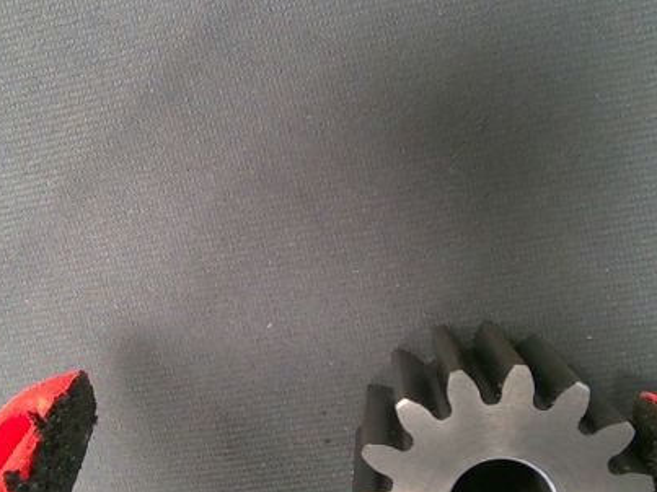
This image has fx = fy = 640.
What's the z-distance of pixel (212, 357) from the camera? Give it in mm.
roughly 111 mm
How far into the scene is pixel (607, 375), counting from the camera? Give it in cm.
roughly 10.9 cm
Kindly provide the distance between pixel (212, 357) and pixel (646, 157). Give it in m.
roughly 0.080 m
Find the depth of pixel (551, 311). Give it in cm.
roughly 10.8 cm
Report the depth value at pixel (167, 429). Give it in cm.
roughly 11.3 cm
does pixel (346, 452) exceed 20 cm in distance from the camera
no
